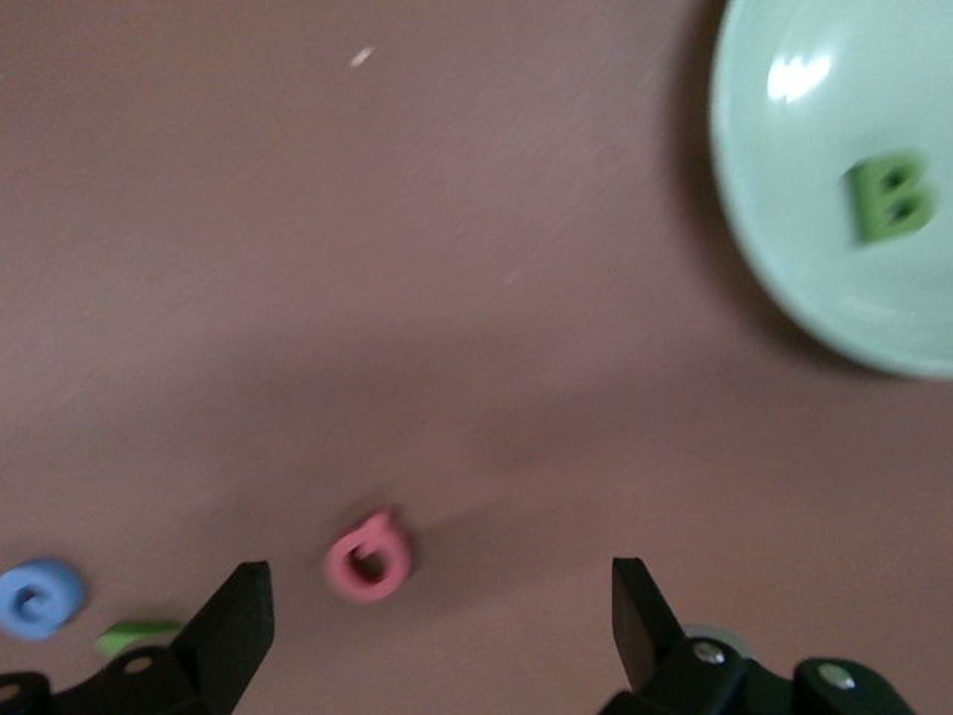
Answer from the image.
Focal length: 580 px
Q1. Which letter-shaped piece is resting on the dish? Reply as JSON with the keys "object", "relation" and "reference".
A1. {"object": "green letter B", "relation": "on", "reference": "pale green dish"}

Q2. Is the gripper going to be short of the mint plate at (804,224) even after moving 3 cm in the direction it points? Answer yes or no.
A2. yes

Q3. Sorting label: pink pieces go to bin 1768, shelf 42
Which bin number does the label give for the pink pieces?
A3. The pink pieces go to bin 1768.

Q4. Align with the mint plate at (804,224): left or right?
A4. right

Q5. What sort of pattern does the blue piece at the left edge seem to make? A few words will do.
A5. A curled, spiral-like shape

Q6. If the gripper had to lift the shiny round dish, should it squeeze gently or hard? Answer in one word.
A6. Gently

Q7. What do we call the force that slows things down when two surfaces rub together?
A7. Friction

